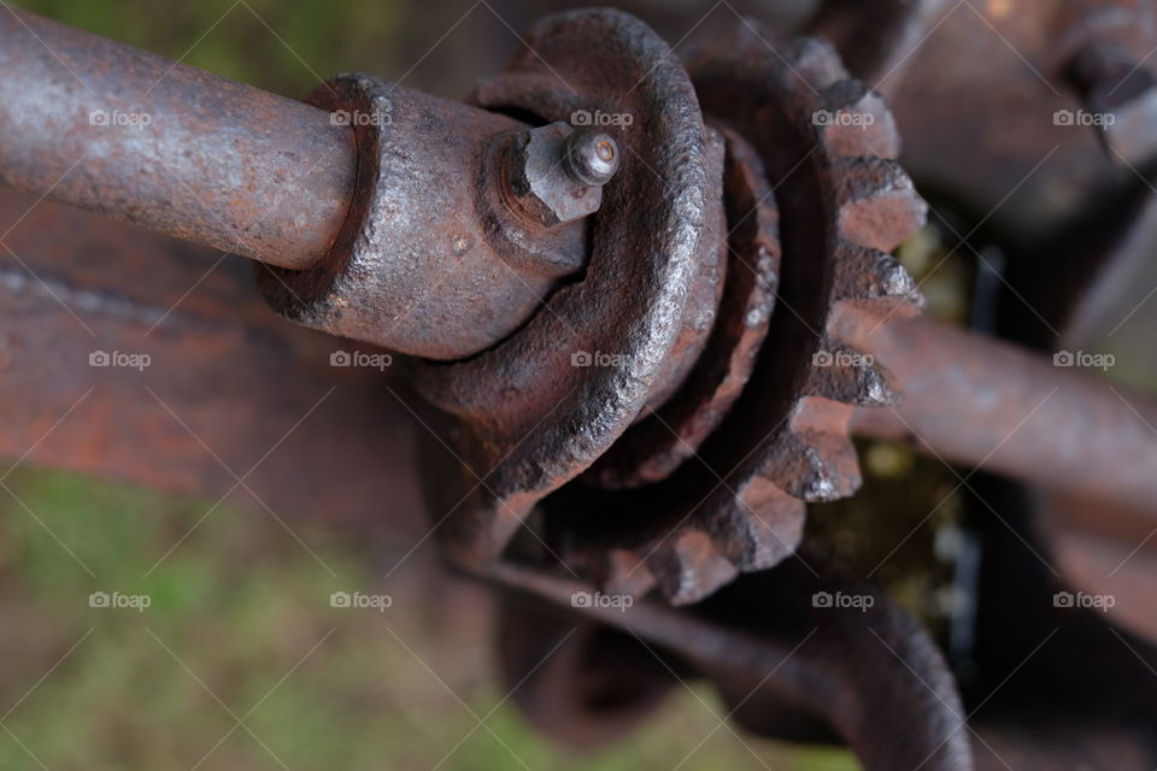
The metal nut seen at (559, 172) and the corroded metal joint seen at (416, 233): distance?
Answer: 2.3 cm
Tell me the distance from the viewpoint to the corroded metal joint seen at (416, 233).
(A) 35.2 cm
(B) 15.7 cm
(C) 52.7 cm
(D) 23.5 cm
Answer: (D) 23.5 cm
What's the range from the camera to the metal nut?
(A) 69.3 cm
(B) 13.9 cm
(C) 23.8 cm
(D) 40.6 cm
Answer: (C) 23.8 cm
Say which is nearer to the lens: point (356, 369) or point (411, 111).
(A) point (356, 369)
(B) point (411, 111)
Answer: (B) point (411, 111)
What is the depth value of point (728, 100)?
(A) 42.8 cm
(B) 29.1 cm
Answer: (B) 29.1 cm
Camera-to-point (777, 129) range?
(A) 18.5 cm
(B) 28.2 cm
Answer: (B) 28.2 cm
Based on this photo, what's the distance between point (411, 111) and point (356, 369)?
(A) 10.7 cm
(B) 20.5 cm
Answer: (A) 10.7 cm
